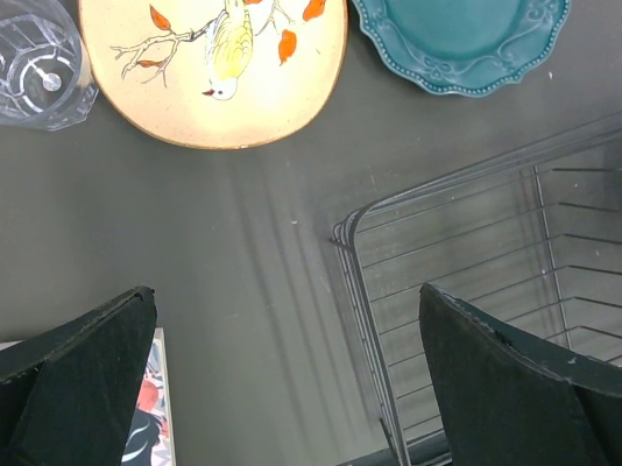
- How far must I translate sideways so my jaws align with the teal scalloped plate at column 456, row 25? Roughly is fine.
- right 146 mm
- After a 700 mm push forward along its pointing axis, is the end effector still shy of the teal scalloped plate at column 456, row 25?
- no
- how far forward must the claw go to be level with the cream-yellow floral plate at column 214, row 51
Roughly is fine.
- 261 mm
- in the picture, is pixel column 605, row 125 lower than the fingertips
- no
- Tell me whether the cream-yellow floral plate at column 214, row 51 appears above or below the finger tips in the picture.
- above
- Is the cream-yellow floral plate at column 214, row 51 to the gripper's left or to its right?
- left
